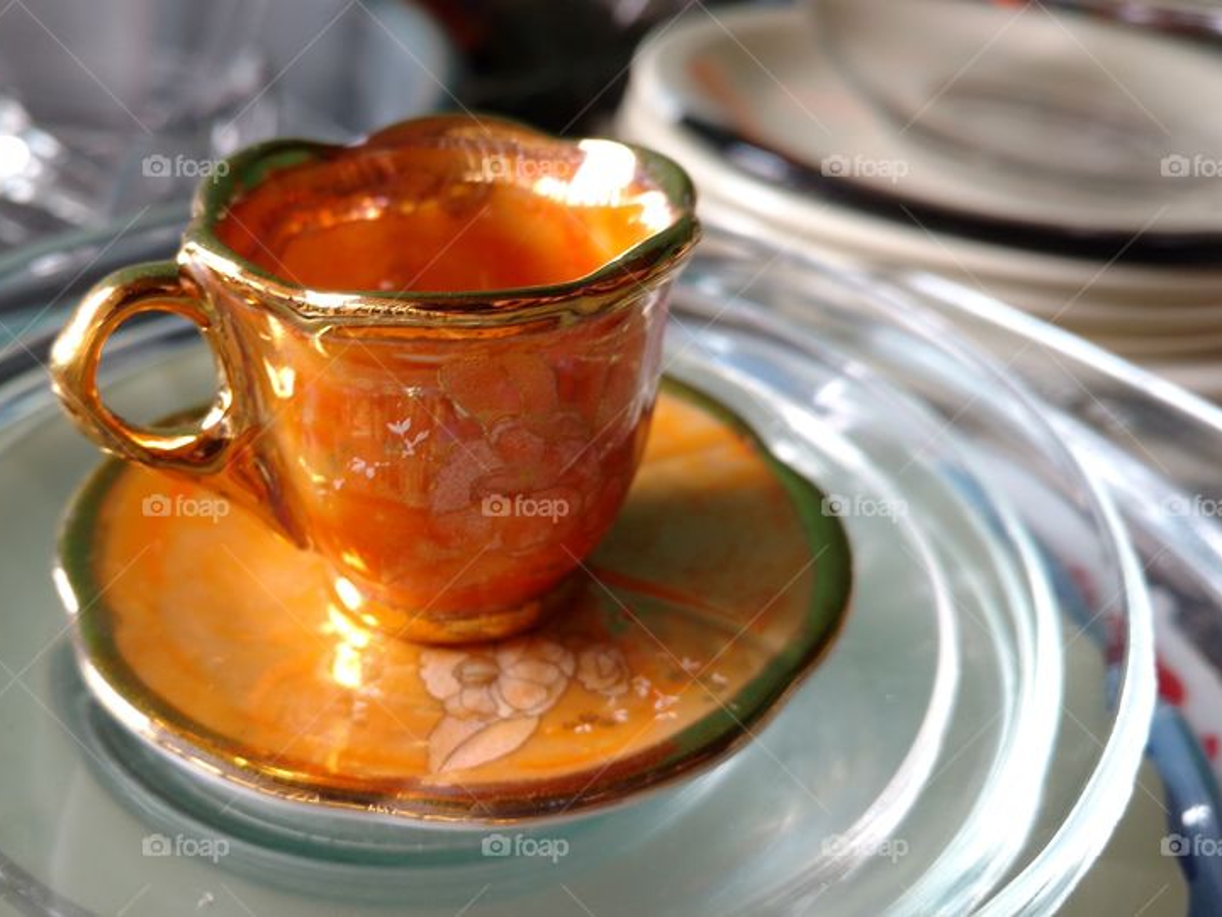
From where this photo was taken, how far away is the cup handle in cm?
27.1cm.

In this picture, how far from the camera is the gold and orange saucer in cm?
27.3cm.

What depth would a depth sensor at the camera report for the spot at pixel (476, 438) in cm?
26.7cm.

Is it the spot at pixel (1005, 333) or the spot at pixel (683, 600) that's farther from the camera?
The spot at pixel (1005, 333).

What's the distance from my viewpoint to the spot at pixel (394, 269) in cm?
30.7cm.

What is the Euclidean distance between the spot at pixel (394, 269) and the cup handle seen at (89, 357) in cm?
5.1cm.

